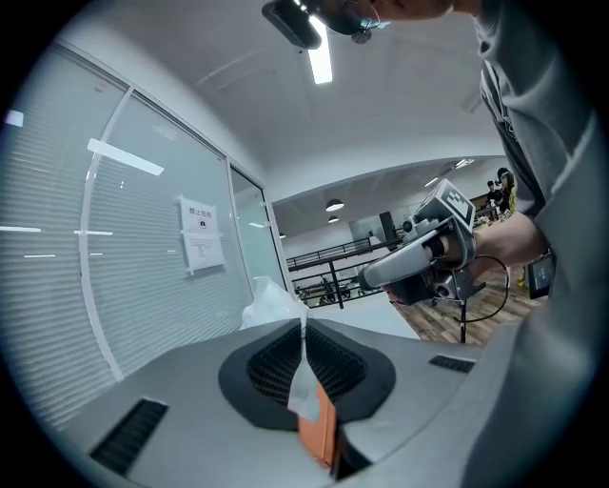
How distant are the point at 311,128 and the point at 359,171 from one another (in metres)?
1.245

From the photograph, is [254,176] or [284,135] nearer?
[254,176]

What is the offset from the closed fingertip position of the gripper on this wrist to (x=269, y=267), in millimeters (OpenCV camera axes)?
(-499, 289, 1825)

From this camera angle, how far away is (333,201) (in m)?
3.837

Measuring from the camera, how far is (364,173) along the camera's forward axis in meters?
2.169

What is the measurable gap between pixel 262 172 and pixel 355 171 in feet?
5.187

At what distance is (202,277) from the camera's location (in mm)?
787

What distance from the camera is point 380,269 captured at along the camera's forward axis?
146mm

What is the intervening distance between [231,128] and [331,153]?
1630 mm

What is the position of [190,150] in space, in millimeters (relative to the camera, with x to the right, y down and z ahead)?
(-916, -742, 846)

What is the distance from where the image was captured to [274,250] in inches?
87.40

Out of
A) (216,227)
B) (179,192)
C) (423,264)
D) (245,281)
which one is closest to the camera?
(423,264)

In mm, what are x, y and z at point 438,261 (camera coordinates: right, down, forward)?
(160, 23, 135)

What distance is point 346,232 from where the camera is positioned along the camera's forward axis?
16.078ft

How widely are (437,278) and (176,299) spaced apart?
0.989 metres

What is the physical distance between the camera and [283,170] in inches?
94.14

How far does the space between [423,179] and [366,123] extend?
4.115m

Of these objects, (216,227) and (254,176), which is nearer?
(216,227)

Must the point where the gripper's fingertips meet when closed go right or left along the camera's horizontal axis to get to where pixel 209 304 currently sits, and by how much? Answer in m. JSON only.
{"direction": "left", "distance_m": 0.620}

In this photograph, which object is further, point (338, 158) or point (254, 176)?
point (338, 158)

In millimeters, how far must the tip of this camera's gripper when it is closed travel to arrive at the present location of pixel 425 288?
174

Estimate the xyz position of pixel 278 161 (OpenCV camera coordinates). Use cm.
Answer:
(-49.4, -149.4, 241.0)

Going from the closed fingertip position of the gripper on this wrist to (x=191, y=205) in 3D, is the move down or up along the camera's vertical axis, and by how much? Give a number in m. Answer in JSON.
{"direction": "up", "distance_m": 0.307}

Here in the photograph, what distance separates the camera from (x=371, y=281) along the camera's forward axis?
0.149m

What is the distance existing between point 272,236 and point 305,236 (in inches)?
115.82

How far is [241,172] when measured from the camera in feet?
5.405

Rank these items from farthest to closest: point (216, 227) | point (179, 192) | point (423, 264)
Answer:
point (216, 227)
point (179, 192)
point (423, 264)
